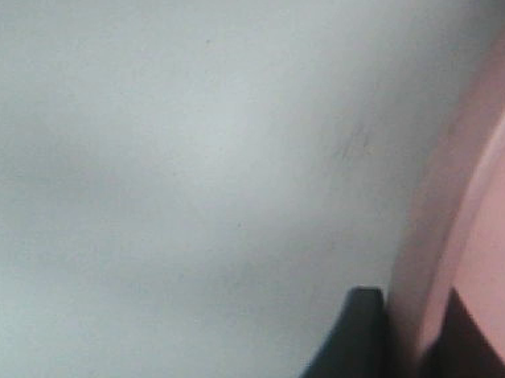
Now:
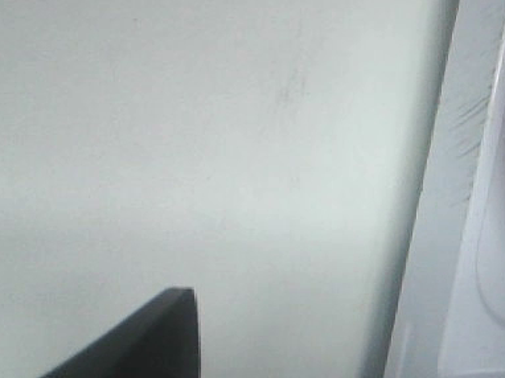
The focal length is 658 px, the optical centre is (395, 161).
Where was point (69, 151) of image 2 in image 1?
[117, 166]
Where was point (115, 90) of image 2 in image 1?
[180, 113]
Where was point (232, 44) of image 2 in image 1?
[311, 89]
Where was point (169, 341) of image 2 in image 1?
on the gripper
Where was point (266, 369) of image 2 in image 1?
out of view
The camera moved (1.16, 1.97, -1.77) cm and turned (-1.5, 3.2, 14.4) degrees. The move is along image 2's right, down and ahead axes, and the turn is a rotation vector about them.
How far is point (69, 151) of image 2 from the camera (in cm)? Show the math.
In image 1: (117, 166)
Lens distortion: small
Without the rotation = (117, 166) rotated by (1.5, -3.2, -14.4) degrees = (82, 224)
Shift in y = 224 − 151 = 73 px
Pixels from centre = 224 − 161 = 63 px
Depth = (focal length × move down − pixels from centre × move ahead) / shift = (658 × 1.97 − 63 × (-1.77)) / 73 = (1296.26 − (-111.51)) / 73 = 1407.77 / 73 = 19.3 cm
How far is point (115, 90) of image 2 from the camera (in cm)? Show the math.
In image 1: (180, 113)
Lens distortion: small
Without the rotation = (180, 113) rotated by (1.5, -3.2, -14.4) degrees = (131, 156)
Shift in y = 156 − 90 = 66 px
Pixels from centre = 156 − 161 = -5 px
Depth = (focal length × move down − pixels from centre × move ahead) / shift = (658 × 1.97 − (-5) × (-1.77)) / 66 = (1296.26 − 8.85) / 66 = 1287.41 / 66 = 19.5 cm
